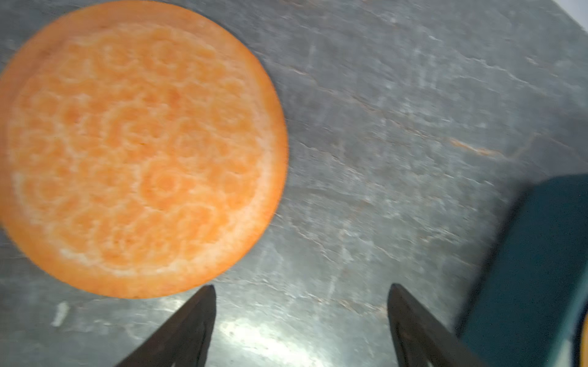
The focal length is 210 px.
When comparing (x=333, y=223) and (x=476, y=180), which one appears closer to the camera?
(x=333, y=223)

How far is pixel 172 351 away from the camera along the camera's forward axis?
0.07m

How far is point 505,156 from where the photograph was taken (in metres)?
0.22

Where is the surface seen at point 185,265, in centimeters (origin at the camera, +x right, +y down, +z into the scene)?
(-8.7, 6.3, 16.4)

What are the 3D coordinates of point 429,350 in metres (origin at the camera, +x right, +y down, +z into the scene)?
(0.043, 0.051, 0.066)

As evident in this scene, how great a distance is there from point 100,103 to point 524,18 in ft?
1.34

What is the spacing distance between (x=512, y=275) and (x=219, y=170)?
0.900 ft

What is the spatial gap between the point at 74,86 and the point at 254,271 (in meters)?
0.19

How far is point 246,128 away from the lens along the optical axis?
17.0 centimetres

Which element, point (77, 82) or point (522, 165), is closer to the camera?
point (77, 82)

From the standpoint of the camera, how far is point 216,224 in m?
0.17

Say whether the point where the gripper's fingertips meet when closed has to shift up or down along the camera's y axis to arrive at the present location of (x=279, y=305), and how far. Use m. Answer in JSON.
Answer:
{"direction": "down", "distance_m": 0.052}

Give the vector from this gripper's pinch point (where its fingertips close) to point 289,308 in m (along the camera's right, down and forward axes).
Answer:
(-0.005, 0.055, 0.086)

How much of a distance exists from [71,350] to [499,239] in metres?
0.40

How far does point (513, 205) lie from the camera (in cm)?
21.8

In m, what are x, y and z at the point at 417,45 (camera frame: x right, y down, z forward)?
(0.118, -0.123, 0.199)

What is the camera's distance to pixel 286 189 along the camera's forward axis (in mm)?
180

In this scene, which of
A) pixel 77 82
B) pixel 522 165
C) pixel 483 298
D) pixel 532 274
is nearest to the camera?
pixel 77 82

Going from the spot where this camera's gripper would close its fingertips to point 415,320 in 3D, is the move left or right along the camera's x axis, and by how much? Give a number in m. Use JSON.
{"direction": "right", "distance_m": 0.042}

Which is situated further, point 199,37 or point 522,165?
point 522,165

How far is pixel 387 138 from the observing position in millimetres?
195

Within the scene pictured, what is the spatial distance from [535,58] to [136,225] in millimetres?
416

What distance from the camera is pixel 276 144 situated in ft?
0.57

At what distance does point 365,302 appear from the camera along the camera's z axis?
0.19 metres

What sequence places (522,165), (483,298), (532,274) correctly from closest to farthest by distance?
(532,274), (483,298), (522,165)

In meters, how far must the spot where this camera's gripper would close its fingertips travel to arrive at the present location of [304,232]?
0.09

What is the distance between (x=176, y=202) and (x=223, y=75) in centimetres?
10.3
